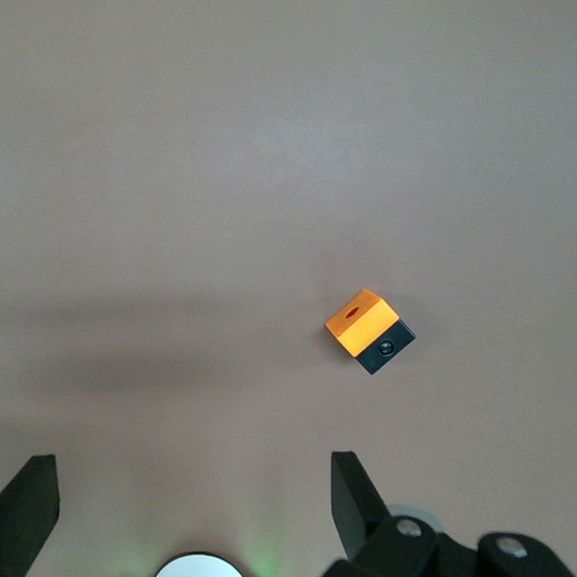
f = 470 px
axial distance tip to the orange block at pixel (367, 331) ... 384 mm
